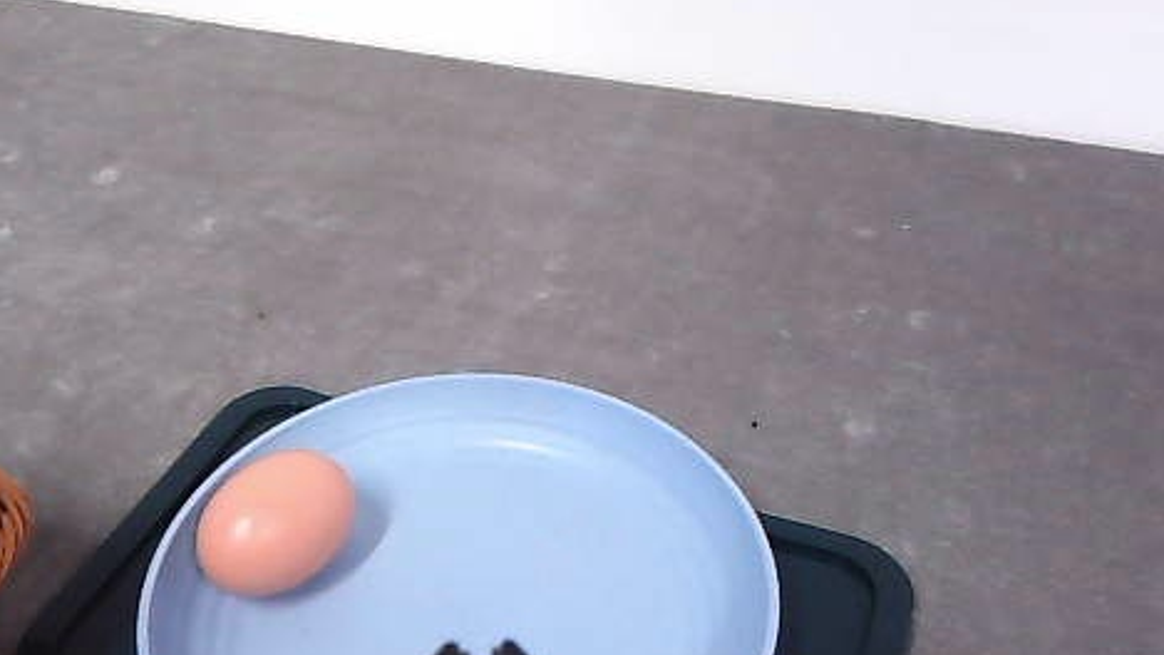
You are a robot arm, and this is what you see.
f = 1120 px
A gripper closing on the egg located at [281, 514] needs an opening of about 0.056 m.
The Euclidean distance from the egg located at [281, 514] to the plate located at [534, 509] measures 0.095 m.
